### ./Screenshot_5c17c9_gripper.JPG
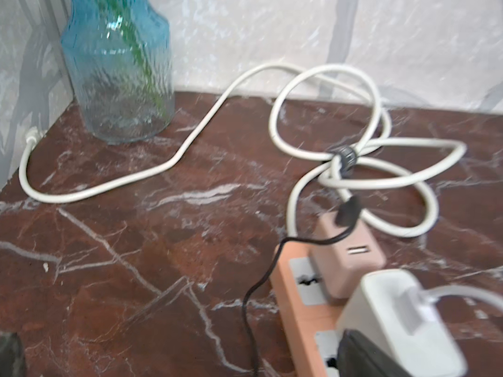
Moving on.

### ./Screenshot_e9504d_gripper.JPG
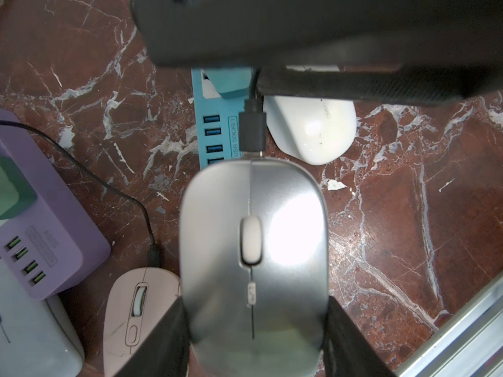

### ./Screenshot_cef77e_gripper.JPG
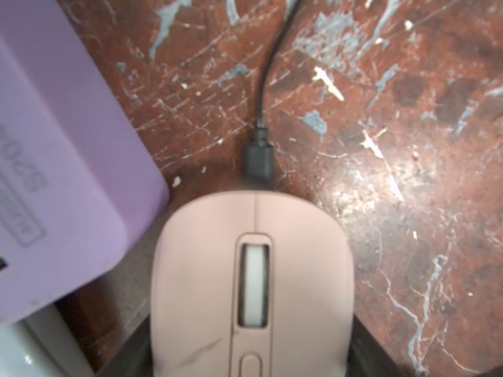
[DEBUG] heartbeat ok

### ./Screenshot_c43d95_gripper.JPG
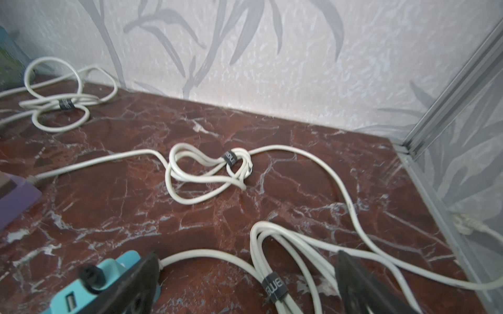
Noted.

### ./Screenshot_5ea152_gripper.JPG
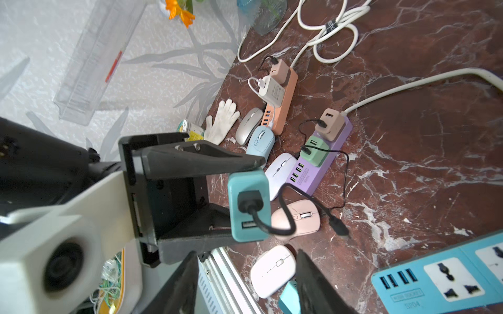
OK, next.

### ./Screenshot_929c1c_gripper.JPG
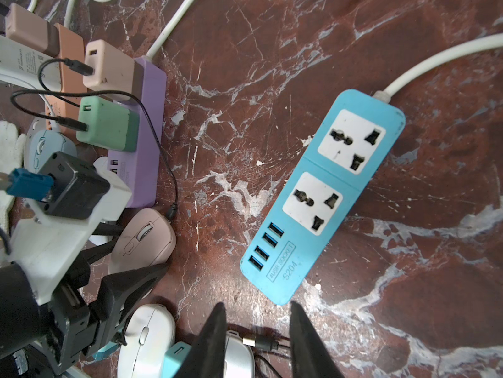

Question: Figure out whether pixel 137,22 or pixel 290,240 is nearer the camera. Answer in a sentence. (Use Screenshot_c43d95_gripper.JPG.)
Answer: It looks like pixel 290,240 is nearer.

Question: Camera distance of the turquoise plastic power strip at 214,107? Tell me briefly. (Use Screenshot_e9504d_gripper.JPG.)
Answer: 6.5 inches, roughly.

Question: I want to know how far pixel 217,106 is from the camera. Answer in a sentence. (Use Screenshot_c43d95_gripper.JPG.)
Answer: I'd estimate 18.3 inches.

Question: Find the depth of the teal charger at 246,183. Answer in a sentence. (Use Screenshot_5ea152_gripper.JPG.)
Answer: I'd estimate 4.2 inches.

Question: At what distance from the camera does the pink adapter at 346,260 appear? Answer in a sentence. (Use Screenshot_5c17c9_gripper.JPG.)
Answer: Its depth is about 7.8 inches.

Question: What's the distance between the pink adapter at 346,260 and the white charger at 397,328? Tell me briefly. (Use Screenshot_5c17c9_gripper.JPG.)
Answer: About 1.6 inches apart.

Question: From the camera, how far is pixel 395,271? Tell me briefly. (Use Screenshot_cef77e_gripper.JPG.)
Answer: 3.9 inches or so.

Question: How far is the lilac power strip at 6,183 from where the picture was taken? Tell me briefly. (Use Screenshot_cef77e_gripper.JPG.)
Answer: Depth: 2.2 inches.

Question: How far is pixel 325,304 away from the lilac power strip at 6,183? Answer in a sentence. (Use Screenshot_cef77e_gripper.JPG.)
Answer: My estimate is 3.1 inches.

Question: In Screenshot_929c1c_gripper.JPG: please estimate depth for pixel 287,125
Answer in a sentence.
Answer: The camera is 7.9 inches from pixel 287,125.

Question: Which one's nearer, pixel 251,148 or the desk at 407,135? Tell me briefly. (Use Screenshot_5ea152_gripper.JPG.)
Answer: the desk at 407,135

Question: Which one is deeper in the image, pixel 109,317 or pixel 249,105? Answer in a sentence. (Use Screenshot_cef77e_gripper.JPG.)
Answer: Pixel 109,317 lies farther out.

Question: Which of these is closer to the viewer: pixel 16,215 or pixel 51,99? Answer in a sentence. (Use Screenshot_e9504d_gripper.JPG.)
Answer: Pixel 16,215 is closer.

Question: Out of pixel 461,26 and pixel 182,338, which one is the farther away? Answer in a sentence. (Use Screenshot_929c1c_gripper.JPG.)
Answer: It's pixel 182,338.

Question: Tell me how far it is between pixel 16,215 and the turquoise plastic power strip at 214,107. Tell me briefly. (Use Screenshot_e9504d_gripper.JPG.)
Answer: Just about 6.5 inches.

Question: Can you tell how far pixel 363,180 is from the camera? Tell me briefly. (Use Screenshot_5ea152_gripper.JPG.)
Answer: 12.0 inches.

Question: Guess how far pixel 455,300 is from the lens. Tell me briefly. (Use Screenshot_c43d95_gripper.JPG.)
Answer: About 8.0 inches.

